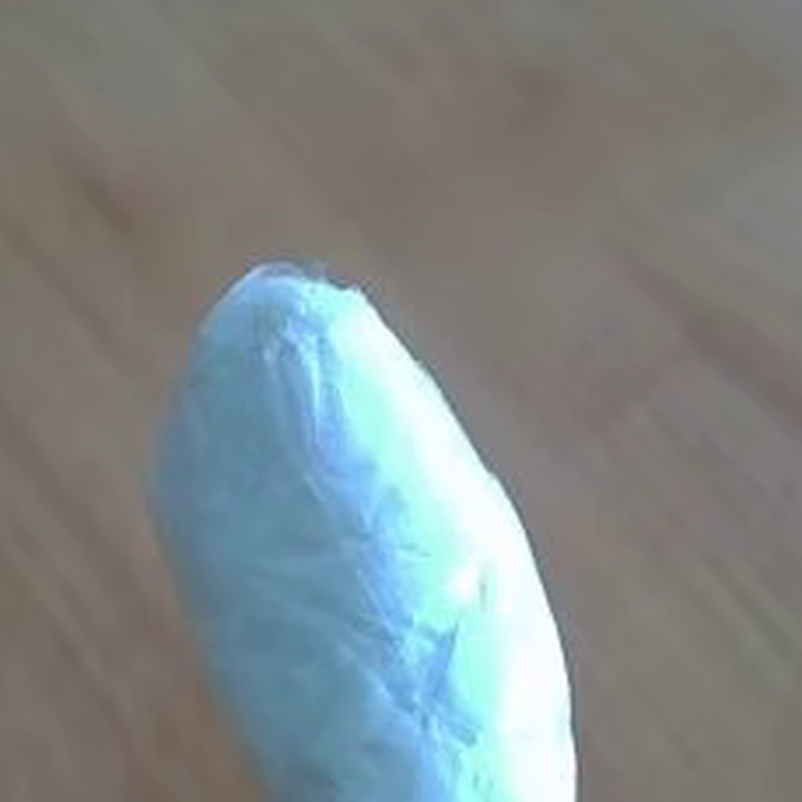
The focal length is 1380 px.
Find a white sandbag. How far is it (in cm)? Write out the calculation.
Position in the image: (344, 544)
Endpoints: (249, 755), (559, 655)
Span in the image = sqrt((559 - 249)^2 + (755 - 655)^2) = 326 px
Real span ≈ 3.7 cm
Depth = focal length * real span / span in the image = 1380 * 3.7 / 326 = 15.7 cm
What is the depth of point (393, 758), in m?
0.149
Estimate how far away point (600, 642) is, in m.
0.265
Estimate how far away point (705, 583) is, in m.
0.275
